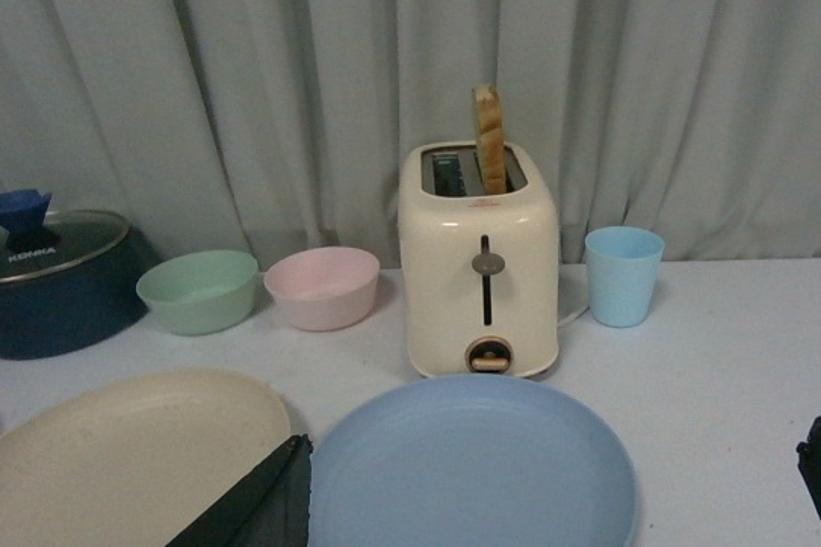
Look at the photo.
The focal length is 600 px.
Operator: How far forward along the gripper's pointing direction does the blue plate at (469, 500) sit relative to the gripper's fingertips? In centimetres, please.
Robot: 21.5 centimetres
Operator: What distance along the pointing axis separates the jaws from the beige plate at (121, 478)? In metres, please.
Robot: 0.238 metres
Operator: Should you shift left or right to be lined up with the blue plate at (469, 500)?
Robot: left
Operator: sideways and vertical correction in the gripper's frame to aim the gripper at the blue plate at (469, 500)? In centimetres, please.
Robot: left by 1.9 centimetres, down by 25.6 centimetres
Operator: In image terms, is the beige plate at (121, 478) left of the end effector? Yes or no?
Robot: yes
